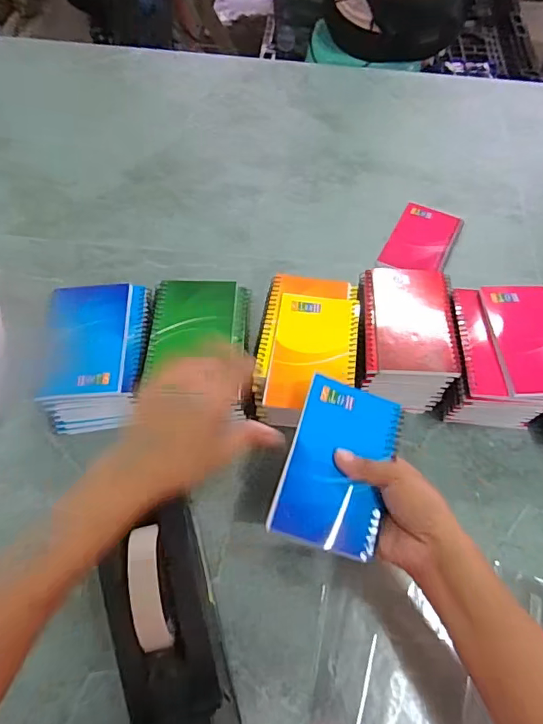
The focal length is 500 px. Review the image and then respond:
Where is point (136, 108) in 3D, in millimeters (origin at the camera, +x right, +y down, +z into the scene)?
(-233, -441, 887)

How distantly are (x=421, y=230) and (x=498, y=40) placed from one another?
196.8cm

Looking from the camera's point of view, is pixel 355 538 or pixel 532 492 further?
pixel 532 492

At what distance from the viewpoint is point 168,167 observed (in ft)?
2.599

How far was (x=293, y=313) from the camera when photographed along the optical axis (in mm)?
515

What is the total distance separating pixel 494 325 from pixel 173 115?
25.93 inches

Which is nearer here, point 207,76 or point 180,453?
point 180,453

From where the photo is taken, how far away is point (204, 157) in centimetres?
79.6

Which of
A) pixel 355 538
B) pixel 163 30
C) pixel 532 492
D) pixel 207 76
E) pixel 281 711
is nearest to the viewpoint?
pixel 355 538

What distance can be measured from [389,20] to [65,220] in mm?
1103

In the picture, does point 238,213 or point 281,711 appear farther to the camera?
point 238,213

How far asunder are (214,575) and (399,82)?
0.894 metres

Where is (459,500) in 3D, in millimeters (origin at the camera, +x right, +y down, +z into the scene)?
(200, 147, 522)

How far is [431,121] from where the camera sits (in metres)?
0.855

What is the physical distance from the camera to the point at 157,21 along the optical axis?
1.561 metres

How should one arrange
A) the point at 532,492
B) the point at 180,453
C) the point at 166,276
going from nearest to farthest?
the point at 180,453
the point at 532,492
the point at 166,276

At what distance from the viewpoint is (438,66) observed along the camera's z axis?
6.559 feet

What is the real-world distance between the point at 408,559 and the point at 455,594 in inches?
1.52

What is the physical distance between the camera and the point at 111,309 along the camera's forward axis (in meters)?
0.538

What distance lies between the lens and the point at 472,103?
2.929ft

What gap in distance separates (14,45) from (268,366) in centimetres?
93.2

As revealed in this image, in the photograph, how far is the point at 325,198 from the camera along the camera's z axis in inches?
29.29

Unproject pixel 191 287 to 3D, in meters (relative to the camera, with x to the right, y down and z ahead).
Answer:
(-0.083, -0.079, 0.537)
